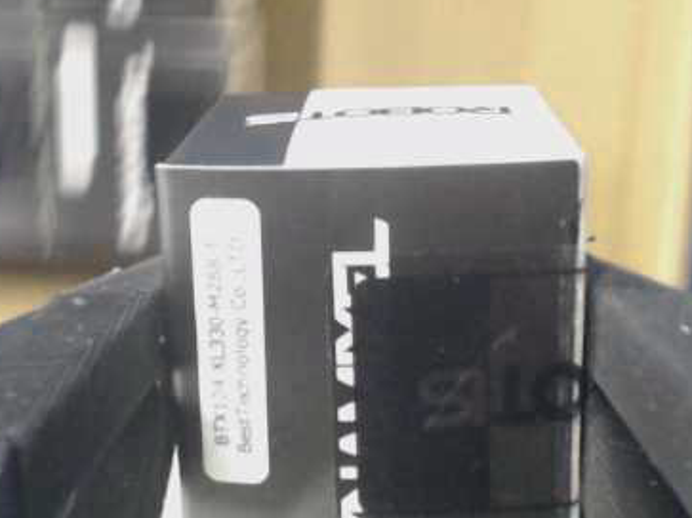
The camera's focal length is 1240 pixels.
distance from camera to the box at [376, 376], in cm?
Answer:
About 13.6 cm.
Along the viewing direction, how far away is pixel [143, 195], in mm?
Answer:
About 327 mm.
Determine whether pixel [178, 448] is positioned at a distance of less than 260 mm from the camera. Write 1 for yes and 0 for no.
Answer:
1
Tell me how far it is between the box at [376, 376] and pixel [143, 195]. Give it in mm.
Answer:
About 202 mm.
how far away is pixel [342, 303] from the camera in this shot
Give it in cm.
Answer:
About 13.3 cm.
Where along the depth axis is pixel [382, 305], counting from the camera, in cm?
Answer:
About 13.3 cm.
